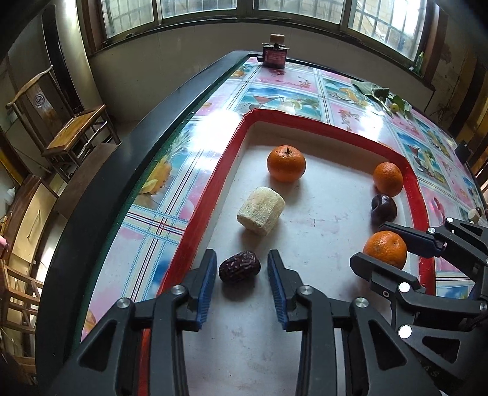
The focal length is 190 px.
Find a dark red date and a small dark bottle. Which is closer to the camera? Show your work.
Dark red date: at (239, 267), depth ~ 11.3 cm
Small dark bottle: at (274, 54), depth ~ 33.1 cm
Comparison: 11.3 < 33.1
Answer: dark red date
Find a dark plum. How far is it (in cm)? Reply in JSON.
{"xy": [383, 210], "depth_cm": 13.0}
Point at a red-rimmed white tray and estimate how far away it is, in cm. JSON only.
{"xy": [213, 189], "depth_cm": 13.7}
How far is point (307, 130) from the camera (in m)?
0.19
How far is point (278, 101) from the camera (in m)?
0.26
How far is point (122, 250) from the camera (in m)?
0.14
